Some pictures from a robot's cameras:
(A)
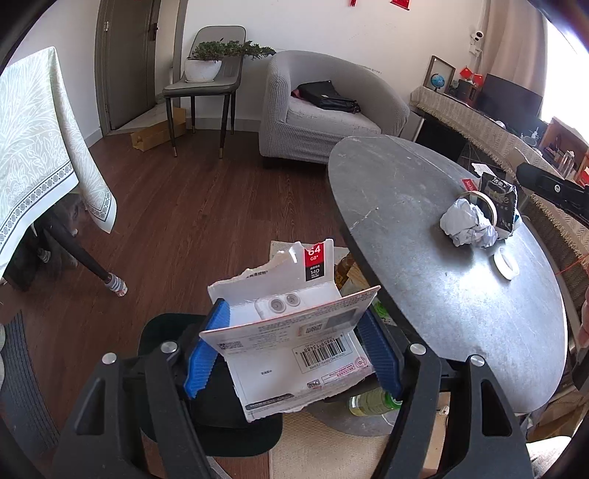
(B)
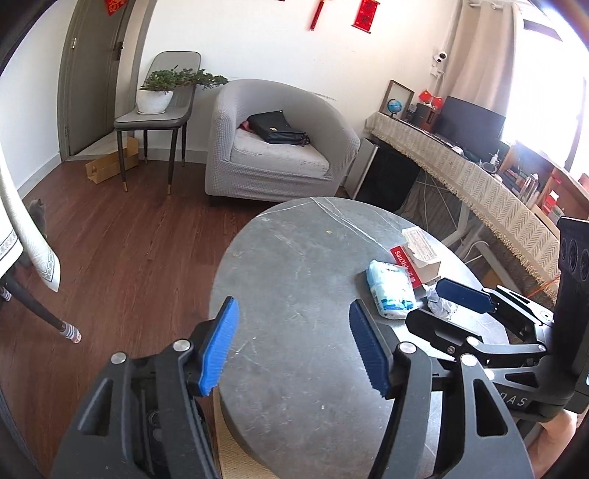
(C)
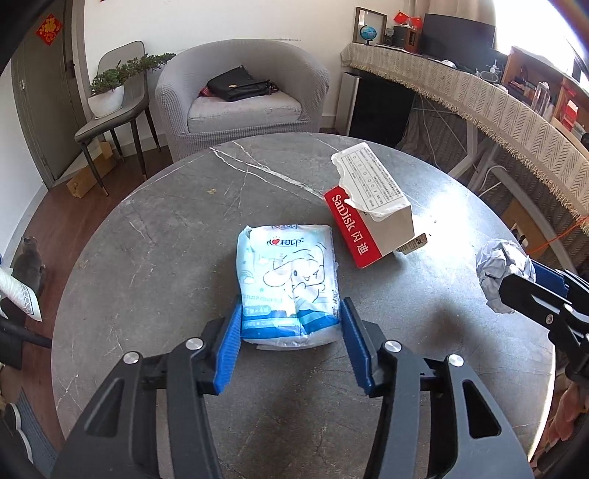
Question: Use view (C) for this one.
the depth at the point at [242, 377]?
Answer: 4.0 inches

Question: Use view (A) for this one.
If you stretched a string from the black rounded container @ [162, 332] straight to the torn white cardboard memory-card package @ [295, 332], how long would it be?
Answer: 13.4 inches

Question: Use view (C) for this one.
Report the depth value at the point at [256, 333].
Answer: 4.1 inches

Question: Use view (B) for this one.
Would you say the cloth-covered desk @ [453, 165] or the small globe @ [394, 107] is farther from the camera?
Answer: the small globe

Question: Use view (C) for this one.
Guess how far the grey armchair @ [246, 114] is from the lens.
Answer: 31.0 inches

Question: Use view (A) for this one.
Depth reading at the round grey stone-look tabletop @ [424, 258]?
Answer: 6.0 inches

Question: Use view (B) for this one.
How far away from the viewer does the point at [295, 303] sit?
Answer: 8.4 inches

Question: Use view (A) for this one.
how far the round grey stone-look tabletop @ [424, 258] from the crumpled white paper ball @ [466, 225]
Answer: 2.4 inches

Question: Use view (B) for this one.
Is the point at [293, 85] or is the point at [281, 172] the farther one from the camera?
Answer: the point at [293, 85]

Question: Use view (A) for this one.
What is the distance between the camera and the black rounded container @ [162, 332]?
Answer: 12.8 inches

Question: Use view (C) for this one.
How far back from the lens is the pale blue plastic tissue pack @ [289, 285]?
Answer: 4.6 inches

